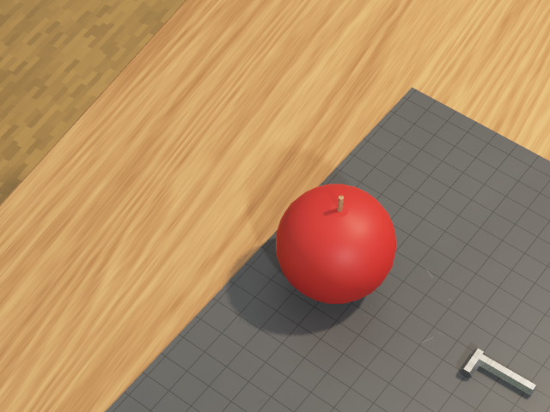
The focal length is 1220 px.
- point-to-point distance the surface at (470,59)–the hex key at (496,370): 9.0 inches
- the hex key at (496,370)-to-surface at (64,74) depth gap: 41.1 inches
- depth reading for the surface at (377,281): 24.3 inches
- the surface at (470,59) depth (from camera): 29.9 inches
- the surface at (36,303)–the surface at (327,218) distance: 6.4 inches
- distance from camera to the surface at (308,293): 24.4 inches
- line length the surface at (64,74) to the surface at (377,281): 43.9 inches
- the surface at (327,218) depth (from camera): 23.9 inches
